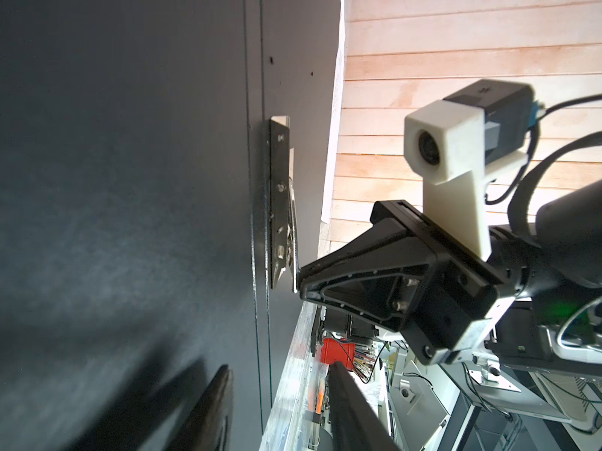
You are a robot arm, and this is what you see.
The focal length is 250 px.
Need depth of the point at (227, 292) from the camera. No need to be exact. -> 0.10 meters
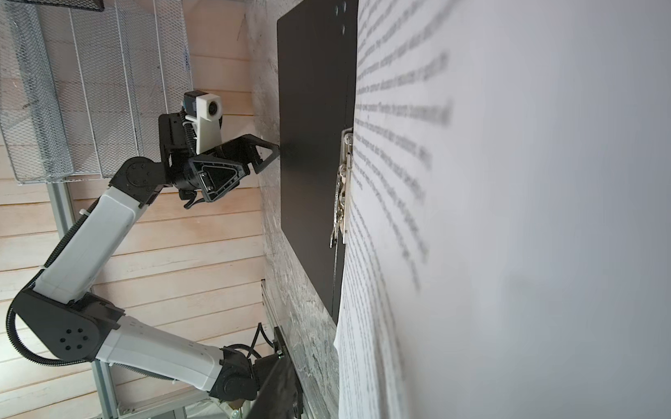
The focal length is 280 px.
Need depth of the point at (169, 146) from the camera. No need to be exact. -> 0.47 meters
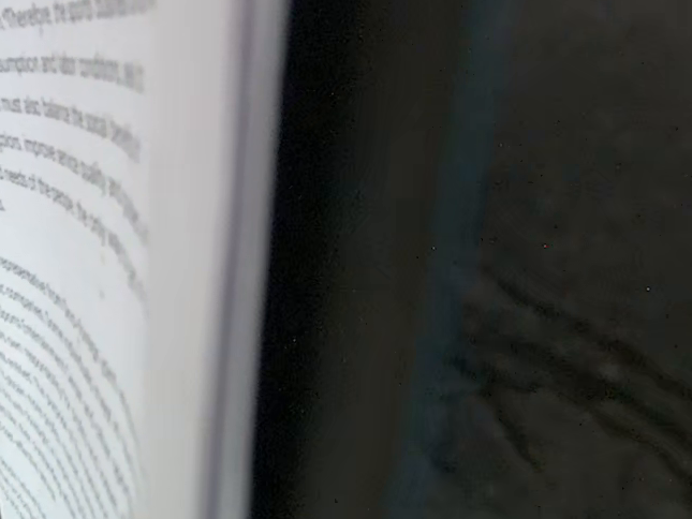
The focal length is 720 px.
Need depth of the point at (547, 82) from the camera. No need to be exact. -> 0.07 meters
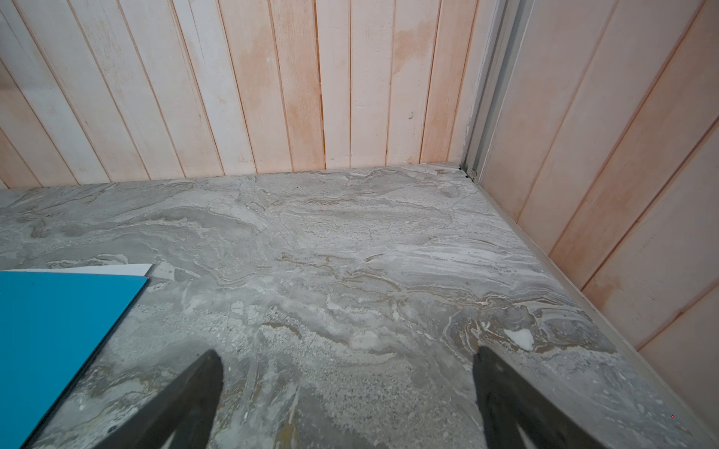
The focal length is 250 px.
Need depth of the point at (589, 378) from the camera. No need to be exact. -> 0.19 meters
